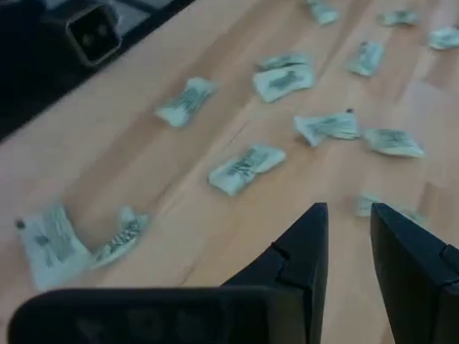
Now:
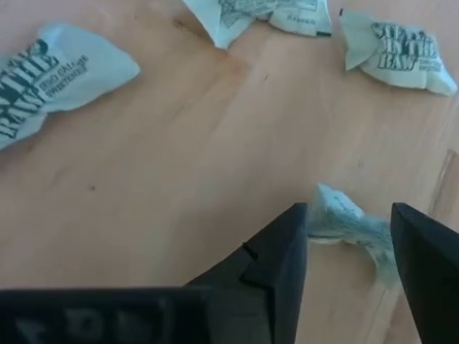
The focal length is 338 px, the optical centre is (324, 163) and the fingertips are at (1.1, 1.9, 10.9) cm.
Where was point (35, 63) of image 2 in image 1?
[254, 155]
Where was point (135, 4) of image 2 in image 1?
[280, 134]
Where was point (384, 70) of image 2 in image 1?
[384, 148]
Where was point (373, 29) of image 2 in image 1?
[378, 131]
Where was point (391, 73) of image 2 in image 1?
[387, 149]
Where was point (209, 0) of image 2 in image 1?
[308, 129]
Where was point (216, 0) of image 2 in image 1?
[310, 129]
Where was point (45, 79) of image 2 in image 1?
[256, 161]
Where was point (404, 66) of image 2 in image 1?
[394, 145]
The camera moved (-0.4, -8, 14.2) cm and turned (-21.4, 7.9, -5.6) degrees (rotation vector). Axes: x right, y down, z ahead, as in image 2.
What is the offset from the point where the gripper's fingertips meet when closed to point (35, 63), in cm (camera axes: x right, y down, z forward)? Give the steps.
Same point in image 1: (254, 155)
Lens distortion: small
With the camera's turn undone = (254, 155) rotated by (21.4, -7.9, 5.6) degrees = (202, 7)
Disparity in x = 202 - 35 = 167 px
Pixels from centre = 202 - 324 = -122 px
Depth = (focal length * move right - pixels from centre * move ahead) / disparity = (338 * (-0.4) - (-122) * 14.2) / 167 = (-135.2 - (-1732.4)) / 167 = 1597.2 / 167 = 9.6 cm
Right of the camera = (x - centre x) * depth / focal length = (35 - 324) * 9.6 / 338 = -8.2 cm
Down from the camera = (y - centre y) * depth / focal length = (63 - 163) * 9.6 / 338 = -2.8 cm
From the fingertips = (right, down, depth) - fingertips = (-8.2, -2.8, 9.6) - (1.1, 1.9, 10.9) = (-9.3, -4.7, -1.3) cm
Would the fingertips close on that exact spot? no
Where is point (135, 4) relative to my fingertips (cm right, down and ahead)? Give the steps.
Same point in image 1: (280, 134)
Lens distortion: small
With the camera's turn undone = (280, 134) rotated by (21.4, -7.9, 5.6) degrees = (233, -15)
Disparity in x = 233 - 135 = 98 px
Pixels from centre = 233 - 324 = -91 px
Depth = (focal length * move right - pixels from centre * move ahead) / disparity = (338 * (-0.4) - (-91) * 14.2) / 98 = (-135.2 - (-1292.2)) / 98 = 1157 / 98 = 11.8 cm
Right of the camera = (x - centre x) * depth / focal length = (135 - 324) * 11.8 / 338 = -6.6 cm
Down from the camera = (y - centre y) * depth / focal length = (4 - 163) * 11.8 / 338 = -5.6 cm
From the fingertips = (right, down, depth) - fingertips = (-6.6, -5.6, 11.8) - (1.1, 1.9, 10.9) = (-7.7, -7.5, 0.9) cm
Would the fingertips close on that exact spot? no
